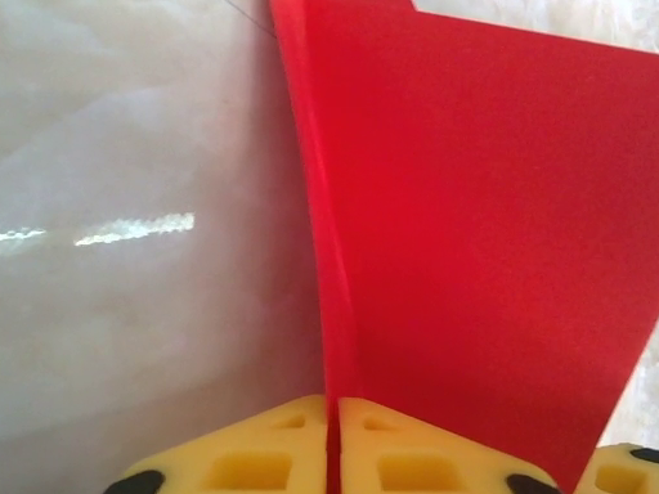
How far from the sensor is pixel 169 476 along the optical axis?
0.063 m

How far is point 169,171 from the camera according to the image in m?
0.087

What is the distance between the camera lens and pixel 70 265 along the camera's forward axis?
0.077 m

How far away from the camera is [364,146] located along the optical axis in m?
0.102

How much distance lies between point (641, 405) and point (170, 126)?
30.2 cm

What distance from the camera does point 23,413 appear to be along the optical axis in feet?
0.241

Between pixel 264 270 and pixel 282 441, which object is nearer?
pixel 282 441

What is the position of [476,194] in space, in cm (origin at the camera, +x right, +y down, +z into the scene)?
(2.7, -1.0, 9.4)

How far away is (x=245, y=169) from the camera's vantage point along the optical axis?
0.097 m

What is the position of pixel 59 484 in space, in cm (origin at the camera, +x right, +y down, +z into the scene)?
(-4.1, 3.6, 7.7)

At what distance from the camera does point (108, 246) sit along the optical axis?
8.0cm

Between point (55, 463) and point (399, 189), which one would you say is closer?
point (55, 463)

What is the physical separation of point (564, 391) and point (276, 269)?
0.195ft

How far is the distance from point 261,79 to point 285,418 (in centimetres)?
6.3

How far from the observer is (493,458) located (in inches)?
2.69

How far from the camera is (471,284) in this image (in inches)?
3.83

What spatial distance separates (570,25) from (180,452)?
21.1cm

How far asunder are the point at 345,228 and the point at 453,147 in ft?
0.091

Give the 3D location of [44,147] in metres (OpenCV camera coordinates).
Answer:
(-0.042, -0.015, 0.074)

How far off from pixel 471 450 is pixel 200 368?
0.161 feet
